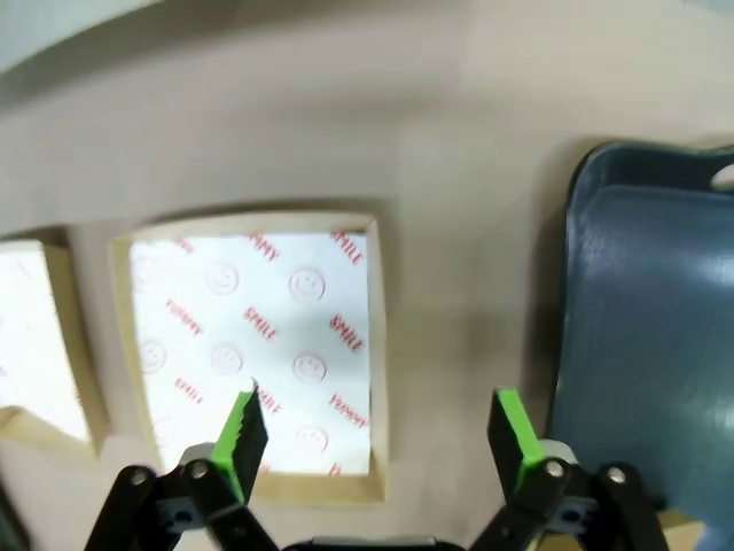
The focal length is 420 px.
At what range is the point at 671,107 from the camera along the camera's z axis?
0.541 feet

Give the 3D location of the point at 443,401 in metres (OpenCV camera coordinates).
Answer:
(0.037, 0.061, 0.210)

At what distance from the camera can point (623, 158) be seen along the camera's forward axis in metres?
0.159

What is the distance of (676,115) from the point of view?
16.5cm

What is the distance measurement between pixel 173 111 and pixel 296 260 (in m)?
0.102

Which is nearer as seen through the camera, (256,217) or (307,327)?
(256,217)

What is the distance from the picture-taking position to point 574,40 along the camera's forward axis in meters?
0.162

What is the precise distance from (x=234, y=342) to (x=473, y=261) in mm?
128

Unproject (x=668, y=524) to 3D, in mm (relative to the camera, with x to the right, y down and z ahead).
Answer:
(199, 161, 195)

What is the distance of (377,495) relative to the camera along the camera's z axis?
0.682ft

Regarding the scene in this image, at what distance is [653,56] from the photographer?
15.9 cm

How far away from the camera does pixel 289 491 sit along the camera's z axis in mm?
218

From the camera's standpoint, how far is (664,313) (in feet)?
0.619

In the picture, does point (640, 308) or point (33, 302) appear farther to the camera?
point (33, 302)

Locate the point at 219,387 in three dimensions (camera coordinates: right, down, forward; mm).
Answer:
(-84, 56, 215)

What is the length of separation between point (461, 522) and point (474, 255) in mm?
168

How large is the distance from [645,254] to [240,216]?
0.659 feet

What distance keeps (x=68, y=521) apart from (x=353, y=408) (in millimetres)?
322

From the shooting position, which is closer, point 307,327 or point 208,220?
point 208,220

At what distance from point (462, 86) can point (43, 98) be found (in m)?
0.252

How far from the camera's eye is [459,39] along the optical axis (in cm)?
16.8
